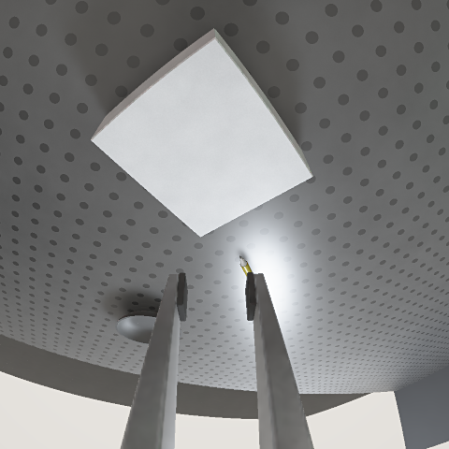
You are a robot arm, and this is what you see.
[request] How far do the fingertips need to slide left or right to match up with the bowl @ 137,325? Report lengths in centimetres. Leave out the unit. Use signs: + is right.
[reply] -11.8
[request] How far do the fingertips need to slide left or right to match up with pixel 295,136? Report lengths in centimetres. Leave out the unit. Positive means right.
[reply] 6.5
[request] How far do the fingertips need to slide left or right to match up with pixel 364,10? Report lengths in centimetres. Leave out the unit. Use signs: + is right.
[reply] 10.4
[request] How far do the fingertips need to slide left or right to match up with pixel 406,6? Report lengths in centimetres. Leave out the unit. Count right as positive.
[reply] 13.8
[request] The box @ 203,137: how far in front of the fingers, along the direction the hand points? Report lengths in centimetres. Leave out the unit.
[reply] 10.9
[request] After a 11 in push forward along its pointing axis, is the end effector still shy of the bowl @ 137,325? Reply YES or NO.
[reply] NO
